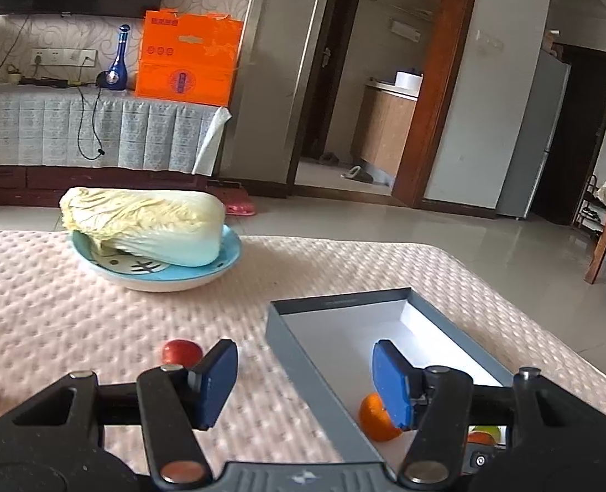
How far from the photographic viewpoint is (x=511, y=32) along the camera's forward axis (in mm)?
2448

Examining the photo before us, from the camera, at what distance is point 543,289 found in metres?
2.06

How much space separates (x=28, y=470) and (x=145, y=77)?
5.749 ft

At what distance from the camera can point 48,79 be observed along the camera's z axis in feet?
5.25

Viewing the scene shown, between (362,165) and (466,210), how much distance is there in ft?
3.38

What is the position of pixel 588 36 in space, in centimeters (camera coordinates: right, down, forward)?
(323.7, -240.5, 341.6)

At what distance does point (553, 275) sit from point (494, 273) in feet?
1.94

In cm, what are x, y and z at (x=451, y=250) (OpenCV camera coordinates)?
(87.1, 2.2, 232.1)

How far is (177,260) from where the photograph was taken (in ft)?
1.46

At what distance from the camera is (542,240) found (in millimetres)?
3046

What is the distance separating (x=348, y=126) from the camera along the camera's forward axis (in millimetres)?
3684

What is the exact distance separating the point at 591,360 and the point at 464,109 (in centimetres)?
188.0

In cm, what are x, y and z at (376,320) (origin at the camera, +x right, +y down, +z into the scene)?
(7.9, 8.0, 43.8)

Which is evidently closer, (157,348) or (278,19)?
(157,348)

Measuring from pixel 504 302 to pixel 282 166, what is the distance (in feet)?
6.19

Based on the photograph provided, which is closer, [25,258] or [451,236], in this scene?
[25,258]

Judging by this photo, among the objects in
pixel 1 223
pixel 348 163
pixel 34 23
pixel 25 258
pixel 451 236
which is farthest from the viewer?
pixel 348 163

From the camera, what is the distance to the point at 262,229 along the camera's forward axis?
1957mm

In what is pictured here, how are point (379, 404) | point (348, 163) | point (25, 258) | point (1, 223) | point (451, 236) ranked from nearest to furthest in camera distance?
point (379, 404)
point (25, 258)
point (1, 223)
point (451, 236)
point (348, 163)

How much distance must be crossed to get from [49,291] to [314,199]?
2.26 metres

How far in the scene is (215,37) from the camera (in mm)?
1492

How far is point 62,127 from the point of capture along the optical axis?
4.745 feet

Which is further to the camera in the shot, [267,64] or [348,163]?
[348,163]
